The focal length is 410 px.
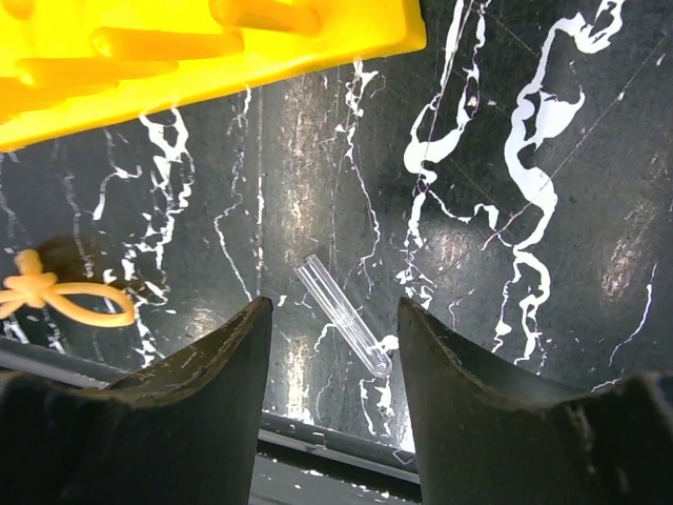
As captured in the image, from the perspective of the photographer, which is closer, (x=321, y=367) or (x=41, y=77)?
(x=41, y=77)

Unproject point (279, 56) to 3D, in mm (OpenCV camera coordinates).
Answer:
(-24, -77, 158)

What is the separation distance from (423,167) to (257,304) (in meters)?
0.092

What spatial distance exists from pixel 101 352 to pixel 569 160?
0.308m

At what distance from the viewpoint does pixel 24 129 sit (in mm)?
204

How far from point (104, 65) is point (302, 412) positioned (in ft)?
0.697

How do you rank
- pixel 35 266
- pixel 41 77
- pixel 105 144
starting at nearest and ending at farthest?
pixel 41 77 < pixel 105 144 < pixel 35 266

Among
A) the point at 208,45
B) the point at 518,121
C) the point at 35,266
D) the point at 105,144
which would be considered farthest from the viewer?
the point at 35,266

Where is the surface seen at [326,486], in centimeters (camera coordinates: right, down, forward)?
(-1.0, 15.9, 28.4)

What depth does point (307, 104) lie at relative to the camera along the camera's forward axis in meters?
0.177

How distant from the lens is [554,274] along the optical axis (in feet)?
0.591

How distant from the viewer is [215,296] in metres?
0.238

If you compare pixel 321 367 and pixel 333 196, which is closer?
pixel 333 196

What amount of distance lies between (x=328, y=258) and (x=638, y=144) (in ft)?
0.447

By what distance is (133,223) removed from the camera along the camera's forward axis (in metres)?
0.231

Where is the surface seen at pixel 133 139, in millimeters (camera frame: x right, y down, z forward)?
(-105, -60, 207)

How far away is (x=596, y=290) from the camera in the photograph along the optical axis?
0.178 meters

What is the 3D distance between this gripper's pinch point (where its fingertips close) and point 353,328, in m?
0.073

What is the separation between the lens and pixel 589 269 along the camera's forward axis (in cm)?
17.6

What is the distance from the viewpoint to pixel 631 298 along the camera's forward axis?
176 mm

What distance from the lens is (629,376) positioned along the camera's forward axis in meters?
0.192

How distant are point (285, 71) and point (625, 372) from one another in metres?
0.204

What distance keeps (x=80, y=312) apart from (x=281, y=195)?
5.75 inches

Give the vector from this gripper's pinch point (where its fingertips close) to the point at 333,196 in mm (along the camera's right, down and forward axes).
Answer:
(-1, -48, 43)

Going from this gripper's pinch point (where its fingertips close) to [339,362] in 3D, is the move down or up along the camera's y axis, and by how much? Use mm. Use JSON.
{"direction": "down", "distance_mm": 41}

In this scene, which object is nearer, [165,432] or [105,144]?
[165,432]

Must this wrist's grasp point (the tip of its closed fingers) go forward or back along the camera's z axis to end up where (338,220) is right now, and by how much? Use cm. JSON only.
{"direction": "forward", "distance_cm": 4.8}
